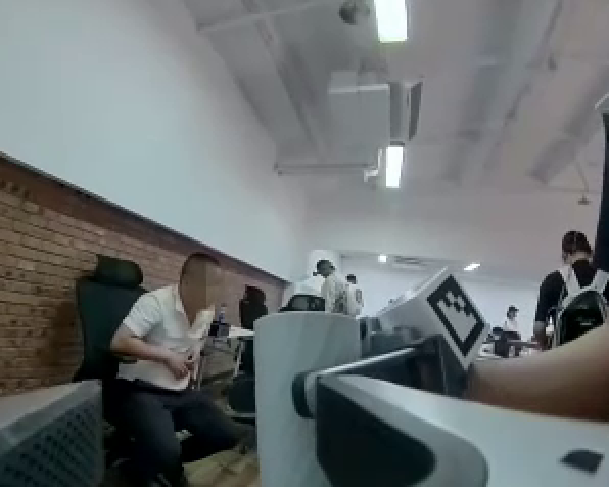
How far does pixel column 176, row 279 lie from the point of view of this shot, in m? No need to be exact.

Approximately 2.29 meters.

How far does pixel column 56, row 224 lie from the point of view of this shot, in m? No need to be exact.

Approximately 1.21 meters.

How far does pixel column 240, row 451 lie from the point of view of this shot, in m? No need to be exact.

Approximately 1.77 meters.

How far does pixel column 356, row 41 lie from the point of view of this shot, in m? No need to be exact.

Approximately 2.39 meters.

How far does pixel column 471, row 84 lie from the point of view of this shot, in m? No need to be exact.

Approximately 2.88 meters.

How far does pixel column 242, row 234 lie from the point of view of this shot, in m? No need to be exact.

Approximately 3.08 meters.

